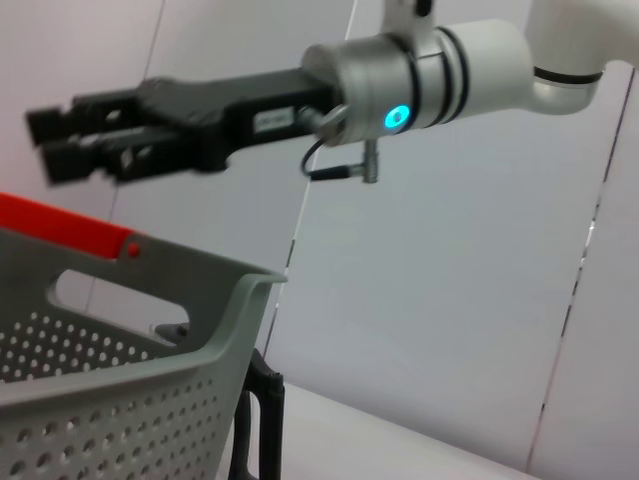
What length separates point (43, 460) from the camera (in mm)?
193

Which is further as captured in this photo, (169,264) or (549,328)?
(549,328)

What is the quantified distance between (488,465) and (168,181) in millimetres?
505

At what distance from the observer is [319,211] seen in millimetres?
915

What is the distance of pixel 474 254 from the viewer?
826 mm

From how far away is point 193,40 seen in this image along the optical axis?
2.010 feet

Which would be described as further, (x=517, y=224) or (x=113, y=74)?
(x=517, y=224)

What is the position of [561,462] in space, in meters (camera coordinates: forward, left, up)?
(0.765, -0.309, -0.272)

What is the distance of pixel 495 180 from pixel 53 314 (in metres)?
0.604

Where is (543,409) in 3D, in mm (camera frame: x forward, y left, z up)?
(778, -292, -210)

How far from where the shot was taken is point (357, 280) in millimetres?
883

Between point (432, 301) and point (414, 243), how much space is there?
3.33 inches

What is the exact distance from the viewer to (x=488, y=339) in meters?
0.810

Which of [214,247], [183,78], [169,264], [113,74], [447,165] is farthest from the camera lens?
[447,165]

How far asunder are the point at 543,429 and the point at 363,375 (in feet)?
0.793

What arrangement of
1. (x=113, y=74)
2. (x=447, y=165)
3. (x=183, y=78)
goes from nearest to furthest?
(x=113, y=74) → (x=183, y=78) → (x=447, y=165)

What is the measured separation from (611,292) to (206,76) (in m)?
0.551

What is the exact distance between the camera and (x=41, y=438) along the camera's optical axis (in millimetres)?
189

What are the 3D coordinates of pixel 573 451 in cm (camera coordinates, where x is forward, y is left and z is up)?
(76.2, -32.3, -25.8)

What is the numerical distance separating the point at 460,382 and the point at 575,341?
15.4 cm

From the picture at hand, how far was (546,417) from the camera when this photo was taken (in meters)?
0.776

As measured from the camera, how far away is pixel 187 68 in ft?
2.015

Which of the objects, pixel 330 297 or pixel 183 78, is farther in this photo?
pixel 330 297
